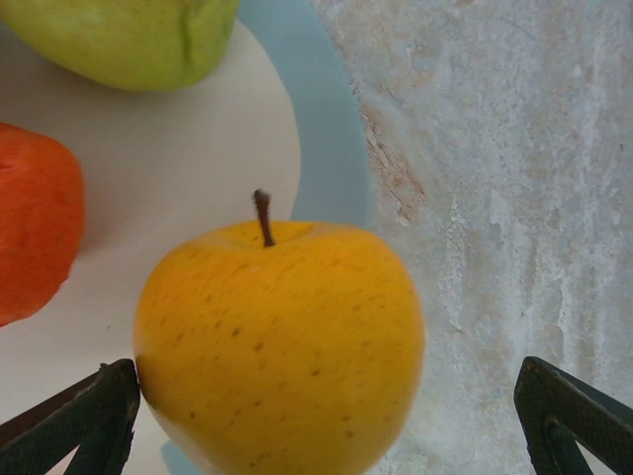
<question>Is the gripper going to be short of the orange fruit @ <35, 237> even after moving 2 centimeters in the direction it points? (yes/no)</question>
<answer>No.</answer>
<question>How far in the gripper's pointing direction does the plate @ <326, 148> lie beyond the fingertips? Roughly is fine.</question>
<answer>9 centimeters.</answer>
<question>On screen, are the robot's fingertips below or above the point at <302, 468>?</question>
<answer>Above.</answer>
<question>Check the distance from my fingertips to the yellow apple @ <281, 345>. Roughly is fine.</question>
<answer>2 centimeters.</answer>
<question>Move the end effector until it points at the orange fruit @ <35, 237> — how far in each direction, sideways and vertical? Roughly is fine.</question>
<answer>7 centimeters to the left, then 3 centimeters up.</answer>
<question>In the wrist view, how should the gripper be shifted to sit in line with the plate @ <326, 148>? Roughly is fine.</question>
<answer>0 centimeters to the left, then 3 centimeters up.</answer>
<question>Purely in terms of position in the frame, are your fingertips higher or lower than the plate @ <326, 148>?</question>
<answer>Lower.</answer>
